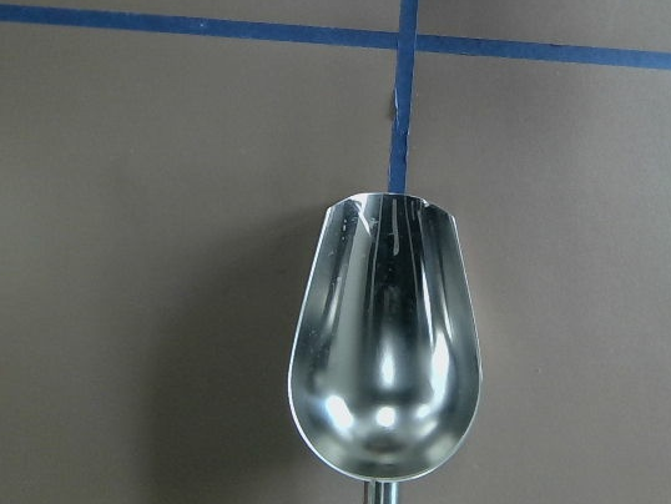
Tell me the width of the empty metal scoop near <386, 354> in the real world. Tell me briefly.
Around 0.098 metres across.
how long is the empty metal scoop near <386, 354>
Tell me briefly.
My estimate is 0.151 metres.
Tell me how far into the scene the empty metal scoop near <386, 354> sits, measured from the camera. Tell me briefly.
Around 0.306 metres.
